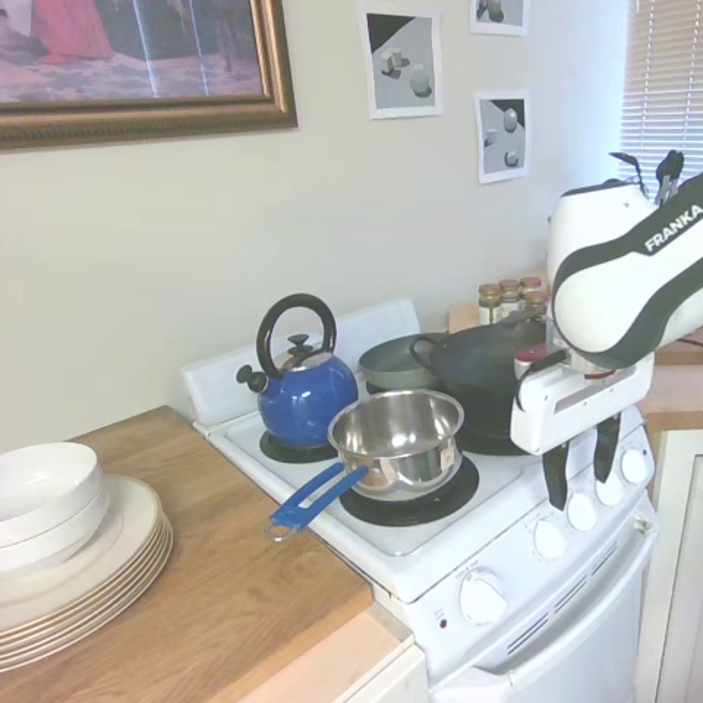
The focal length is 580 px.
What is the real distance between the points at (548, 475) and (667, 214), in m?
0.344
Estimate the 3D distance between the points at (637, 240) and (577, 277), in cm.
5.4
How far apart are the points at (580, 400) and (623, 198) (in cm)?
20.7
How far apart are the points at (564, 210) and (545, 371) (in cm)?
15.7
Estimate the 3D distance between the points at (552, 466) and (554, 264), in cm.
22.1
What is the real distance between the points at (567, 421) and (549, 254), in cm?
17.2
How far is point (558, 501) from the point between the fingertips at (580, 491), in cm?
4.4
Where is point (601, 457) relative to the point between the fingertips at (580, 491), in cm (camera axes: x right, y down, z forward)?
2.6, -3.9, 0.6
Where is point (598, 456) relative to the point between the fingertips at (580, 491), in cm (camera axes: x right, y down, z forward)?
2.4, -4.0, 0.9
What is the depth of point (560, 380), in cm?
57.1
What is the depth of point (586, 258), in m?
0.441
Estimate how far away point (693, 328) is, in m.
0.477
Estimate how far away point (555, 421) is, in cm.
58.4
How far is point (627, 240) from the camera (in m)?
0.414
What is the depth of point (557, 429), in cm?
58.9
